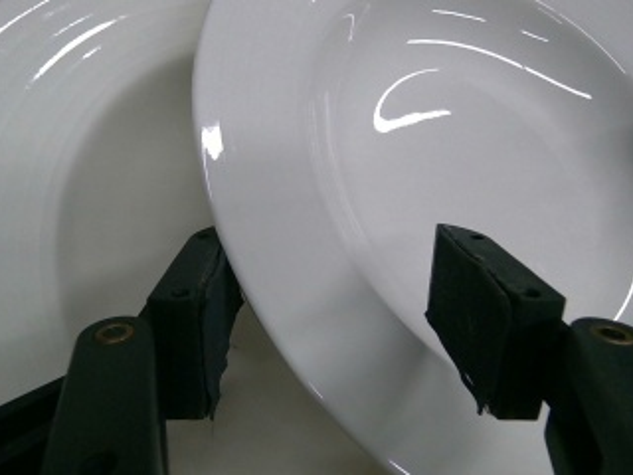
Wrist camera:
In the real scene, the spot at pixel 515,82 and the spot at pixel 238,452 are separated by 174 millimetres, point to point.
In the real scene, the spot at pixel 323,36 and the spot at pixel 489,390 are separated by 97 millimetres, point to point.
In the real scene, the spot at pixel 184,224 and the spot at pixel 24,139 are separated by 46 millimetres, point to point.
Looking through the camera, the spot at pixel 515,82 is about 181 millimetres away.
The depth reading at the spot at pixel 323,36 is 119 millimetres.
